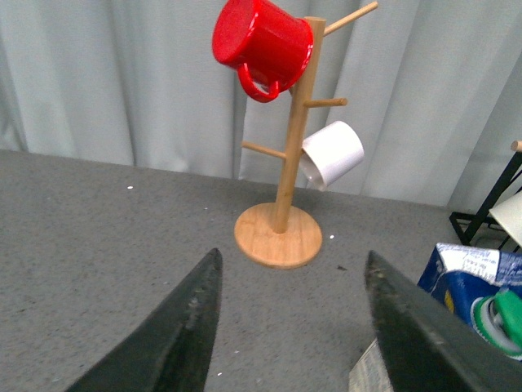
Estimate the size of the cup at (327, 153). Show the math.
Actual size ≈ 8.6 cm
Endpoints: (304, 172), (355, 133)
Size in pixels = sqrt((355 - 304)^2 + (172 - 133)^2) = 64 px
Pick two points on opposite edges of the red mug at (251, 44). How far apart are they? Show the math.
Actual size ≈ 9.0 cm
Endpoints: (216, 25), (302, 72)
Size in pixels = sqrt((302 - 216)^2 + (72 - 25)^2) = 98 px
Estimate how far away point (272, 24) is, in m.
0.274
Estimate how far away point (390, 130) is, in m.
0.528
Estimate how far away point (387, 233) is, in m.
0.523
